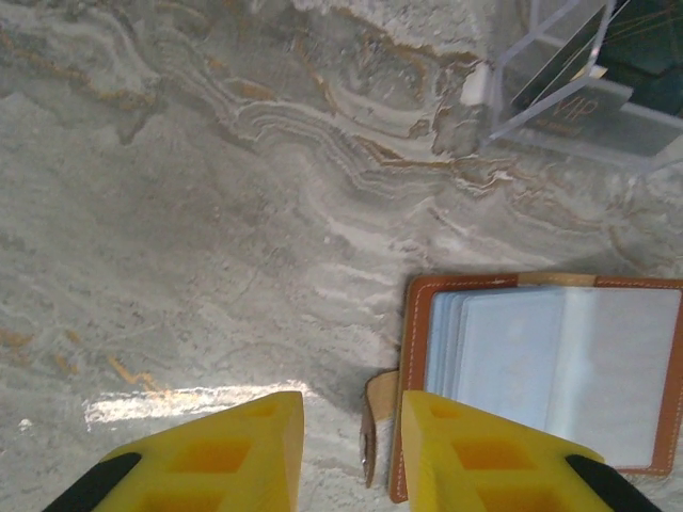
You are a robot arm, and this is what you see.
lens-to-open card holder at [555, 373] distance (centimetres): 20
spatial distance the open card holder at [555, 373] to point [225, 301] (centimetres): 16
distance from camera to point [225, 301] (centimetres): 15
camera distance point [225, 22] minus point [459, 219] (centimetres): -5
